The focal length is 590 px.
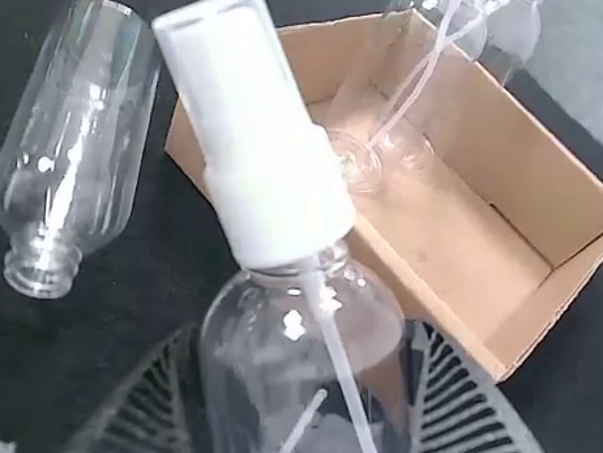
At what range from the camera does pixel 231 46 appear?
89mm

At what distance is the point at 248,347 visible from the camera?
0.107 meters

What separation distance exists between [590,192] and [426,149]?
8.1 cm

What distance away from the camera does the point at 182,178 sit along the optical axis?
0.814ft

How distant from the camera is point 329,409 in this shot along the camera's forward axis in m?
0.105

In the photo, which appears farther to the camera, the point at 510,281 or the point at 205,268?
the point at 510,281

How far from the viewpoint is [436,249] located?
0.275m

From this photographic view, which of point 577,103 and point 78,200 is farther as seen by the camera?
point 577,103

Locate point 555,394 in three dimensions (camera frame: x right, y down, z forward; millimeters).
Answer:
(109, 73, 247)

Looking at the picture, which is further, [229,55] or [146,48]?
[146,48]

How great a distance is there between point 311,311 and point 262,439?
0.025 meters

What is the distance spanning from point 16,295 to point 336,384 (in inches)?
5.20

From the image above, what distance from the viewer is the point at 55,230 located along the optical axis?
0.182 metres

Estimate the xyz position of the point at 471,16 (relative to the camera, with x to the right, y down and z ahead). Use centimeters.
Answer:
(6.7, -8.2, 23.2)

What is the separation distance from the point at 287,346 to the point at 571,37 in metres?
0.438

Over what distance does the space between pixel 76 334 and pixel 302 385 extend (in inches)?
4.51

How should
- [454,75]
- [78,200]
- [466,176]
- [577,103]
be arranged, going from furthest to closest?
1. [577,103]
2. [466,176]
3. [454,75]
4. [78,200]

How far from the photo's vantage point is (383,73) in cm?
26.4

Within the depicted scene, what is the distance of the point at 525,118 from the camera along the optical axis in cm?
27.9

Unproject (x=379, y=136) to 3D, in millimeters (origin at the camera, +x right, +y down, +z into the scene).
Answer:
(39, -45, 295)

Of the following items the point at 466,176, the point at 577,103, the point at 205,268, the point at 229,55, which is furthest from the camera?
the point at 577,103

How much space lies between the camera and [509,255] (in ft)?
0.956
